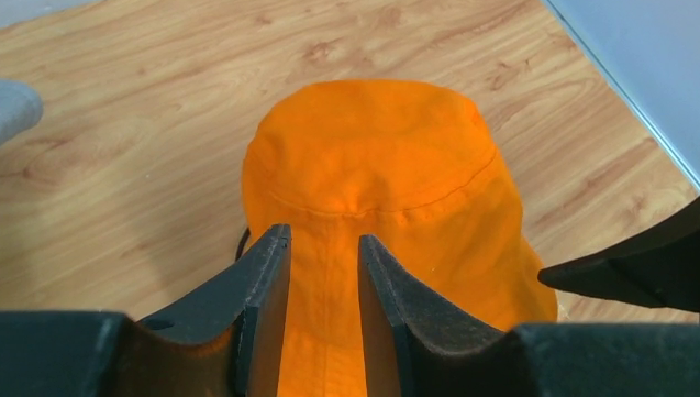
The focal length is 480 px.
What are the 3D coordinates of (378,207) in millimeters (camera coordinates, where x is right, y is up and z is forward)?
(13, -4, 222)

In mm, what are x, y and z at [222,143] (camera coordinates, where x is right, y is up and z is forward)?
(-127, 54, 464)

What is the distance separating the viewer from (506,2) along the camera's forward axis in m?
0.662

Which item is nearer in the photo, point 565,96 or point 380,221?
point 380,221

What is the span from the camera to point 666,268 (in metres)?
0.234

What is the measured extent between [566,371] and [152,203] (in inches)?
17.16

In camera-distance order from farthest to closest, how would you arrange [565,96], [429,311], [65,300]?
[565,96] → [65,300] → [429,311]

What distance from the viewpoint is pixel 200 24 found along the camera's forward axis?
501 millimetres

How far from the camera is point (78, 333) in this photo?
0.108 ft

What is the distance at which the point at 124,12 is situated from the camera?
0.478 m

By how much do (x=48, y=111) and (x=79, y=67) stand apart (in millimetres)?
55

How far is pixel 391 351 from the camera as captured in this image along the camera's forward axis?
2.88 inches

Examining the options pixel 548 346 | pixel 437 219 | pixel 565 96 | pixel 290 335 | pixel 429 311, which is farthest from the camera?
pixel 565 96

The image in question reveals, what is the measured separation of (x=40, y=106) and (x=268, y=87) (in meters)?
0.246

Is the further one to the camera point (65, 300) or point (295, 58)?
point (295, 58)

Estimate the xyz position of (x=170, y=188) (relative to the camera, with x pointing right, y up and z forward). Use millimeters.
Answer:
(-167, 9, 433)

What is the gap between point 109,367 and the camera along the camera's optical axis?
0.033m

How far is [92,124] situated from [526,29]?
560 millimetres

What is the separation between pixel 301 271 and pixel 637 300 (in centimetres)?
18.0

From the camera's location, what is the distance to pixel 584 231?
1.844ft

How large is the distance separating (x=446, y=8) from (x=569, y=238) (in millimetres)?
327

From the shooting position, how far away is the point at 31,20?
0.444 meters
